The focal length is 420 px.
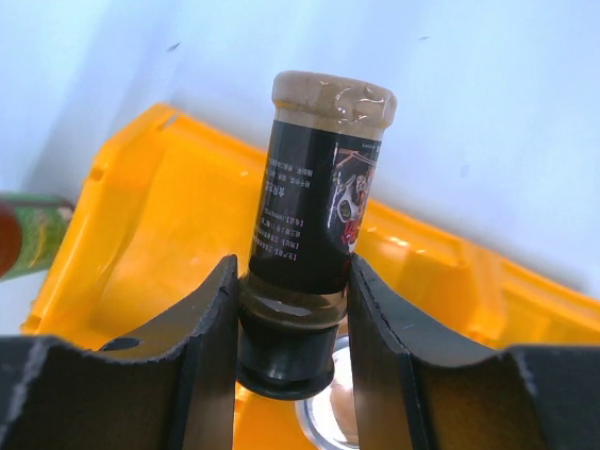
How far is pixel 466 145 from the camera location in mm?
314

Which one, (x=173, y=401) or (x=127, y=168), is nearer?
(x=173, y=401)

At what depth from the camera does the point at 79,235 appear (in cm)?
22.5

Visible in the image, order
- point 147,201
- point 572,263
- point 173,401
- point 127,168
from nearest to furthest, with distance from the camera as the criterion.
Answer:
point 173,401 → point 127,168 → point 147,201 → point 572,263

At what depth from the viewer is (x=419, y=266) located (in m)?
0.31

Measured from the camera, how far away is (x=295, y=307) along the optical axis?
13.0 cm

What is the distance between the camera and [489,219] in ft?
1.04

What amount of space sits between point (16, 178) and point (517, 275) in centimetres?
35.8

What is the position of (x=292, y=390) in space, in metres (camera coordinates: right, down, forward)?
(-0.003, 0.053, 0.133)

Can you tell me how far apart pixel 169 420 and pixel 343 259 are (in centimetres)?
8.1

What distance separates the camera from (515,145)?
31.7 centimetres

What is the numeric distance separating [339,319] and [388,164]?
197mm

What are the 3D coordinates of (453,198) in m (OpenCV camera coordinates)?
(0.117, -0.020, 0.315)

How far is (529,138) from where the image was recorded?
31.8 cm

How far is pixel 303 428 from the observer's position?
20.7 centimetres

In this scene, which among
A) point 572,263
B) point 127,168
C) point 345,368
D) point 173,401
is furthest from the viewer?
point 572,263

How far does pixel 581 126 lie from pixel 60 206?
0.39 m

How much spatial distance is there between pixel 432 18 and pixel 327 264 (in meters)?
0.26

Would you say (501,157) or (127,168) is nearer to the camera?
(127,168)

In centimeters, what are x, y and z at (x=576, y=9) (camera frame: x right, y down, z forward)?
(21.5, -16.8, 31.7)

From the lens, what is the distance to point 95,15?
292 millimetres

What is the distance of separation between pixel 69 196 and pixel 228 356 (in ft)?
0.81

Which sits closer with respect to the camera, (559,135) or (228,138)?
(228,138)
